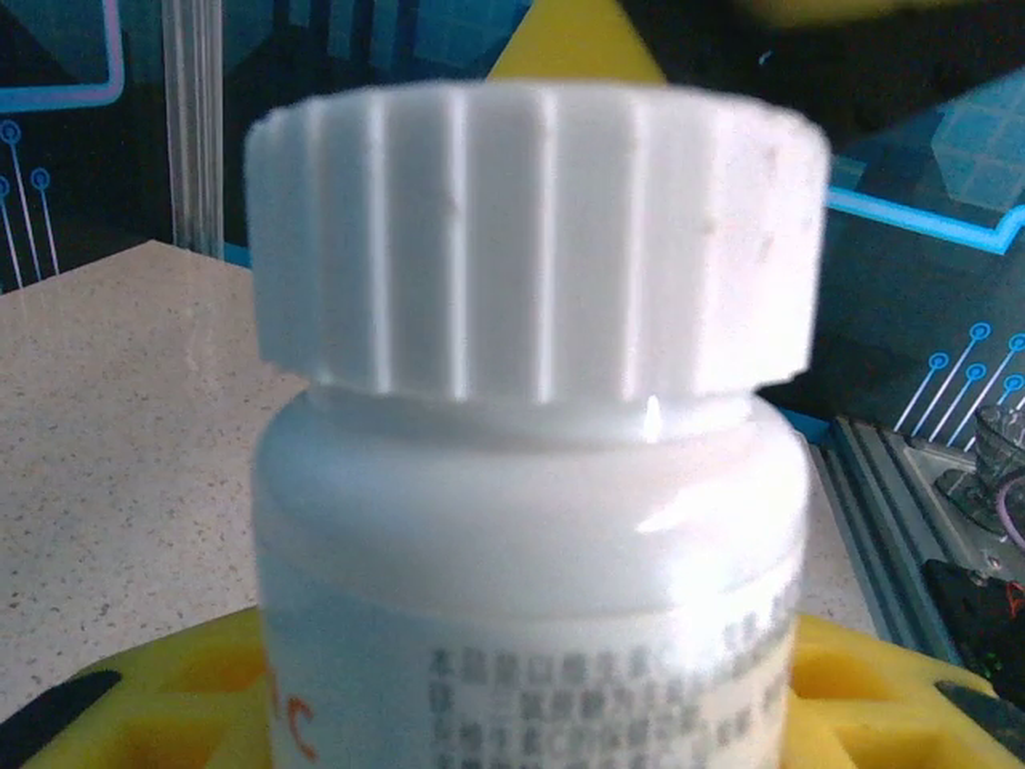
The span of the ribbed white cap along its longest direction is 5.1 cm.
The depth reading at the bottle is 4.5 cm.
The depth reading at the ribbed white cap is 4.5 cm.
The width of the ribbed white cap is 2.2 cm.
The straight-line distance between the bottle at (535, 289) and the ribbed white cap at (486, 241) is 0.5 cm.
